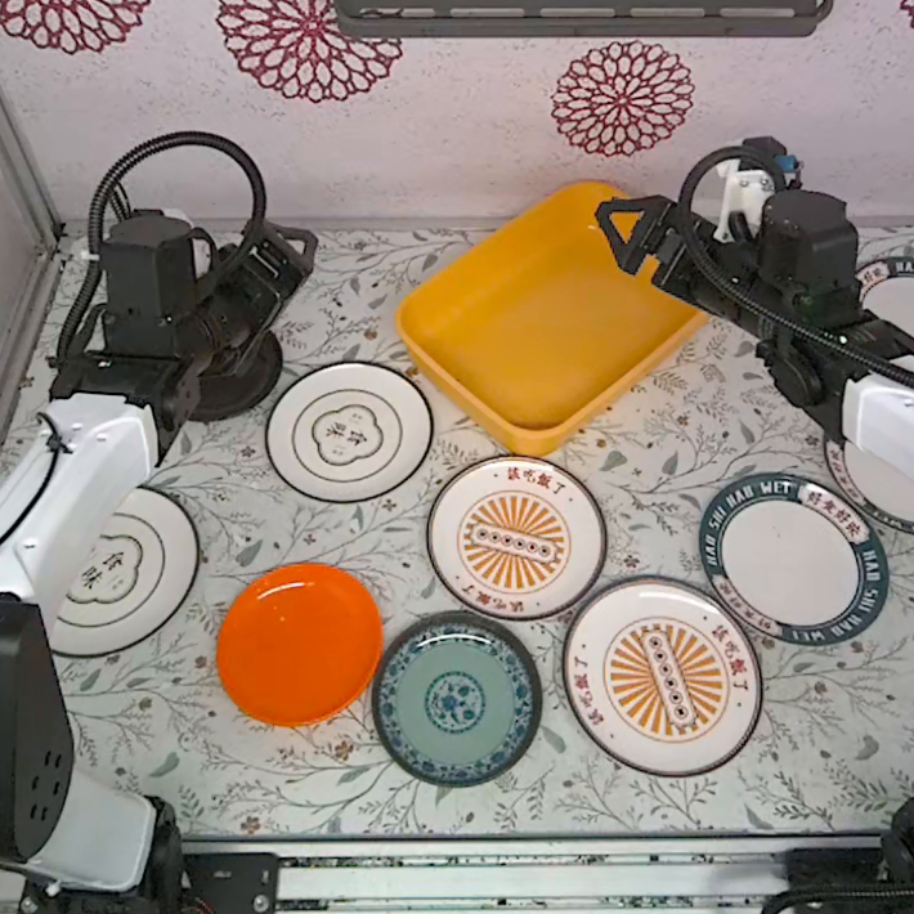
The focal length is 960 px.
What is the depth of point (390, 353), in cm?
111.7
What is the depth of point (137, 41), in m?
1.08
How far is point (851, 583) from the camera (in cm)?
92.9
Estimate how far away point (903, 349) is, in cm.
64.0
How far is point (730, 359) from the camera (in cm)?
111.6
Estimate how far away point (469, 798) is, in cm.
80.8
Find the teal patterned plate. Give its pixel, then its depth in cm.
(456, 699), 85.8 cm
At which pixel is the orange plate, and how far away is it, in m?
(303, 644), 0.875 m
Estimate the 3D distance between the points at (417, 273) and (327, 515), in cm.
34.4
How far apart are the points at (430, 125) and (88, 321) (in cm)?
60.6
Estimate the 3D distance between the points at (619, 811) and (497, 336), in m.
0.51
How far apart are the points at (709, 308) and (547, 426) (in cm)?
25.3
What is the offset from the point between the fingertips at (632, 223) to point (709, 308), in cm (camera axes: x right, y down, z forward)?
4.6, 7.7, -9.0
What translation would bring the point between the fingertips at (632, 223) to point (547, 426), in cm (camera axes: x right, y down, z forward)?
-6.7, 19.5, 10.3
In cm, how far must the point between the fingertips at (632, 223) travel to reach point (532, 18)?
25.1
